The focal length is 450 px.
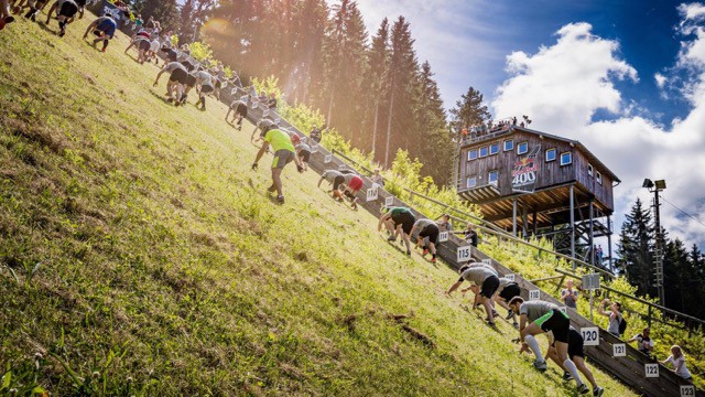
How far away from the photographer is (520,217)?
4366 cm

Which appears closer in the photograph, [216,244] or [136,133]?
[216,244]

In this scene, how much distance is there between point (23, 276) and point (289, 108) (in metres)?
31.5

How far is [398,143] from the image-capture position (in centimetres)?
5816

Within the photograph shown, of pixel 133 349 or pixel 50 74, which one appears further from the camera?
pixel 50 74

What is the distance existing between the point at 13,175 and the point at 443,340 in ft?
22.5

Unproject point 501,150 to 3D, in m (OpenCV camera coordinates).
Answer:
(14.14, -4.54, 42.25)

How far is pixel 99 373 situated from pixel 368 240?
375 inches

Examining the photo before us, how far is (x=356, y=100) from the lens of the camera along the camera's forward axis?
200 ft

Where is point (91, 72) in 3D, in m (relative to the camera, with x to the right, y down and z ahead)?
(-7.25, -3.51, 12.41)

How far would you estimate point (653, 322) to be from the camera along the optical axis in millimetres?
18531

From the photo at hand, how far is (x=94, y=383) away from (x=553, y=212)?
146 ft

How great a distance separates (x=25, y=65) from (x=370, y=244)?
8.88m

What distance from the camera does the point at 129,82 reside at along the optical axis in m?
14.8

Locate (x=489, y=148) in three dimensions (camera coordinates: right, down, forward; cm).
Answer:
(1337, -489, 4347)

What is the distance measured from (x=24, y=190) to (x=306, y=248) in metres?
4.55

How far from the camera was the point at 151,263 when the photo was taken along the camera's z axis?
5199 mm

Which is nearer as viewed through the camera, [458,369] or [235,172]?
[458,369]

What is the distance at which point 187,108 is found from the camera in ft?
56.4

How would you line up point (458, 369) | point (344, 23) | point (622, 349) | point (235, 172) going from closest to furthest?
point (458, 369)
point (235, 172)
point (622, 349)
point (344, 23)

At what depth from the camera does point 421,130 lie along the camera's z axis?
196 ft

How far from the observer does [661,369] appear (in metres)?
13.2

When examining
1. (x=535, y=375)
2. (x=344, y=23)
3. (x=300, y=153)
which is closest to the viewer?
(x=535, y=375)
